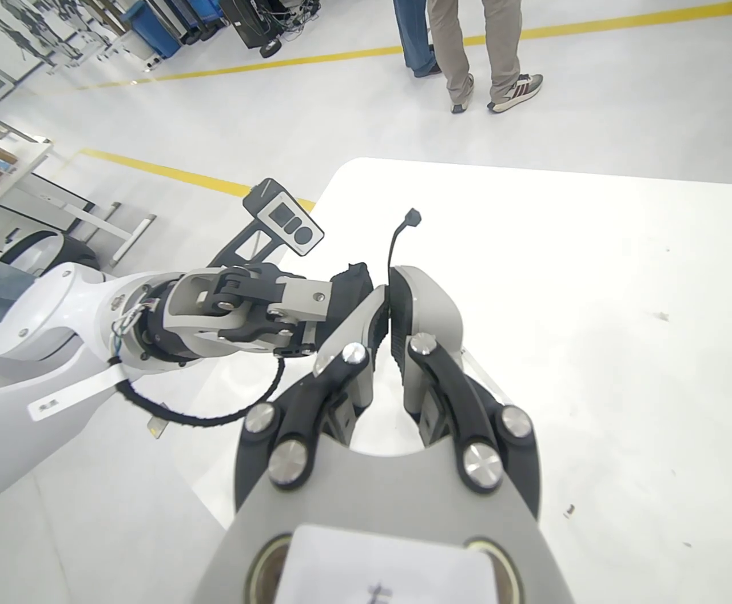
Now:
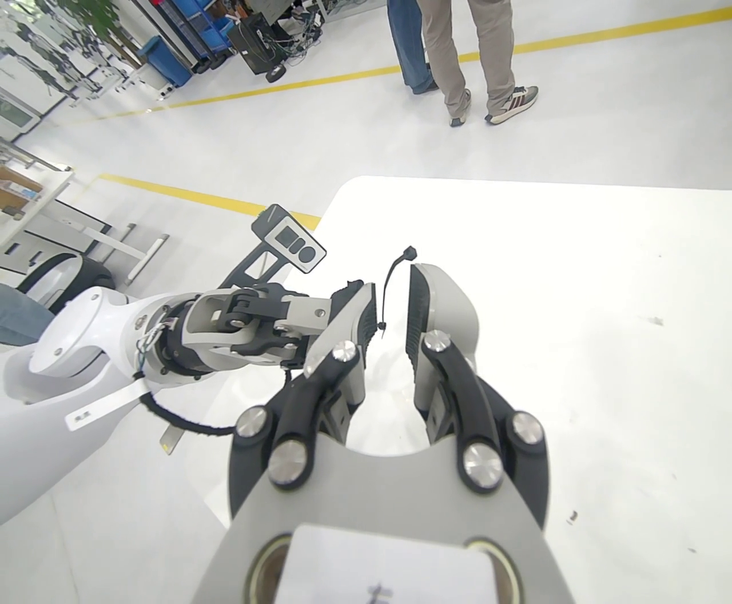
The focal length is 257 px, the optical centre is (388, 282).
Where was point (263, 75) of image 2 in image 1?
[257, 50]
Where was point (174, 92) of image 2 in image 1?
[161, 64]
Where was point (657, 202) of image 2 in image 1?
[666, 195]
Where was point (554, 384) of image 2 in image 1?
[554, 378]
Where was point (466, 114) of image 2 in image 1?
[469, 101]
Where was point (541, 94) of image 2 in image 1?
[545, 83]
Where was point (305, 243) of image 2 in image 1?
[302, 223]
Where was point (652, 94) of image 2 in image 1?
[656, 88]
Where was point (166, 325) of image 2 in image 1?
[146, 306]
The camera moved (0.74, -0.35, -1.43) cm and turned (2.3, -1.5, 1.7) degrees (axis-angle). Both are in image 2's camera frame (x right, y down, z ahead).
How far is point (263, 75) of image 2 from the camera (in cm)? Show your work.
In image 1: (257, 50)
Lens distortion: small
Corrected for the turn = (257, 50) rotated by (-2.3, 1.5, -1.7) degrees = (263, 75)
Disparity in x = 263 − 263 = 0 px, too small to triangulate
Estimated depth ≈ 315.6 cm
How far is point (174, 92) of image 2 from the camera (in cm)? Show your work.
In image 1: (161, 64)
Lens distortion: small
Corrected for the turn = (161, 64) rotated by (-2.3, 1.5, -1.7) degrees = (174, 92)
Disparity in x = 174 − 174 = 0 px, too small to triangulate
Estimated depth ≈ 413.6 cm
